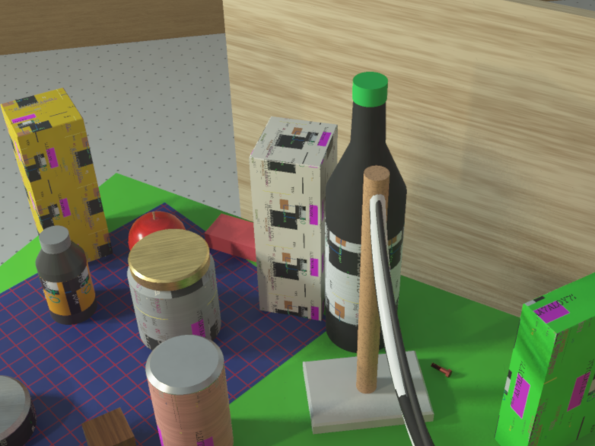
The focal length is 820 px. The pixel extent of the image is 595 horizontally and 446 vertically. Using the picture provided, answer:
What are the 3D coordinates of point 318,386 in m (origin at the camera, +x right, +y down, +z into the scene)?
(0.021, 0.160, 0.804)

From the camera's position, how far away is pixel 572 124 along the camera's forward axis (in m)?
1.056

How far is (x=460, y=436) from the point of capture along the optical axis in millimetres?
773

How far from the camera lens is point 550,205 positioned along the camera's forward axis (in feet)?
3.749

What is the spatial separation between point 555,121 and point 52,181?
63.2cm

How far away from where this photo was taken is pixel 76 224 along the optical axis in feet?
3.069

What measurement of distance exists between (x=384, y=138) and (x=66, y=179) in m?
0.373

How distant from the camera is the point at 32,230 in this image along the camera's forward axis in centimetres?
241.8

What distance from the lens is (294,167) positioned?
0.770 meters

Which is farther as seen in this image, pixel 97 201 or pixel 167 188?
pixel 167 188

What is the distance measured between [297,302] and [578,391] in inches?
12.04

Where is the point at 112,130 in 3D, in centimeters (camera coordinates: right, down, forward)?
(-63.5, -31.8, 282.8)

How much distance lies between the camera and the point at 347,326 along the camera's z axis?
834mm

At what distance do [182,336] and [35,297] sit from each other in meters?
0.293

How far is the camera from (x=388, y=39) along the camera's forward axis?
112.4 cm

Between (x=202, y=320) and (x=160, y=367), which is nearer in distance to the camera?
(x=160, y=367)
